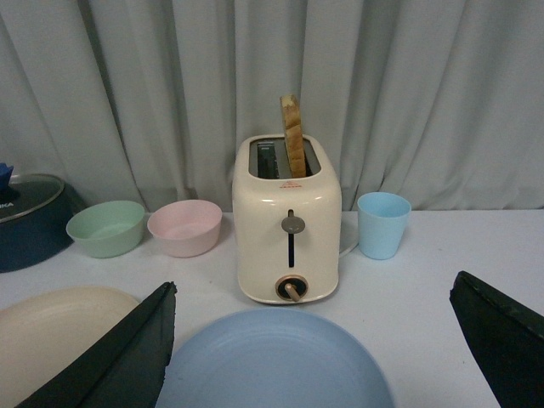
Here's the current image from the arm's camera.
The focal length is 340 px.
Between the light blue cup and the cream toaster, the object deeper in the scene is the light blue cup.
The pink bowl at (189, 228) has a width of 11.1 cm.
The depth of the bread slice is 40.3 cm.
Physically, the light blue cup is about 9.9 cm in length.
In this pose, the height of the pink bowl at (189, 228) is 4.6 cm.
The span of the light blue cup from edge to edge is 6.3 cm.
